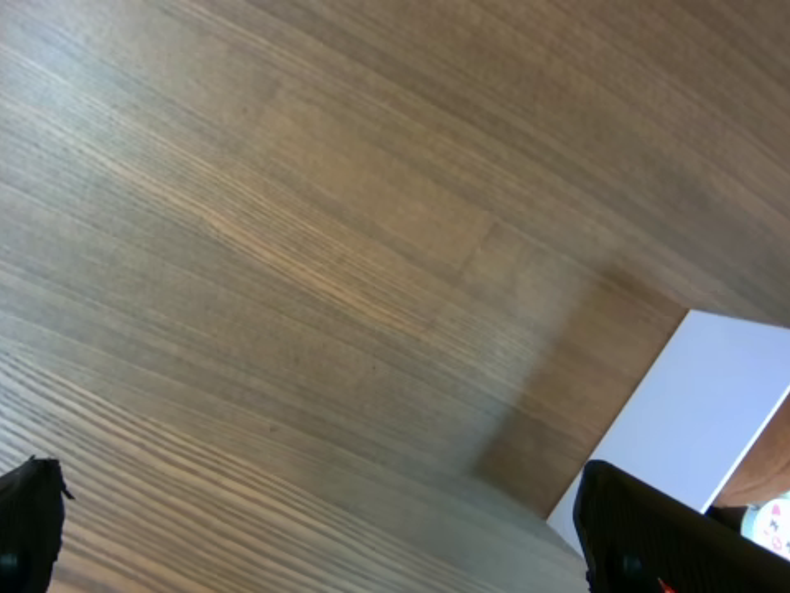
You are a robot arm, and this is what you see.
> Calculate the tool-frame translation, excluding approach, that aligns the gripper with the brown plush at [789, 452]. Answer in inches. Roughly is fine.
Right by 11 in; down by 6 in
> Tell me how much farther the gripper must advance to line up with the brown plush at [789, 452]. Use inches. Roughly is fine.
Around 7 in
